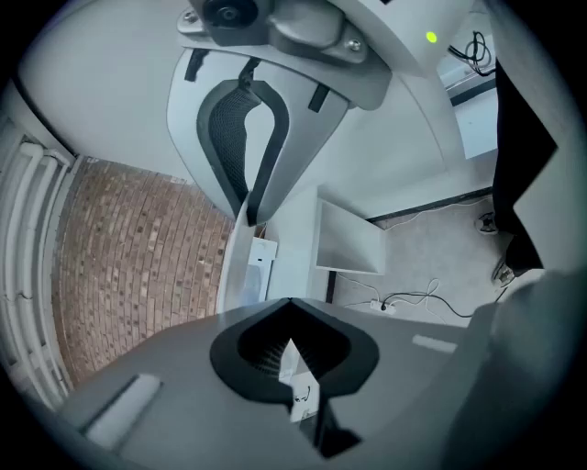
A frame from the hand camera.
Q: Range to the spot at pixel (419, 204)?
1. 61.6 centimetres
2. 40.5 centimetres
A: 1.
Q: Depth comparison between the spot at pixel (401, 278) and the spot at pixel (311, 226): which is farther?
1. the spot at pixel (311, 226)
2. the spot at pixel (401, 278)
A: 2.
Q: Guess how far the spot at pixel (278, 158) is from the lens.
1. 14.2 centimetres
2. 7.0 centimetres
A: 2.
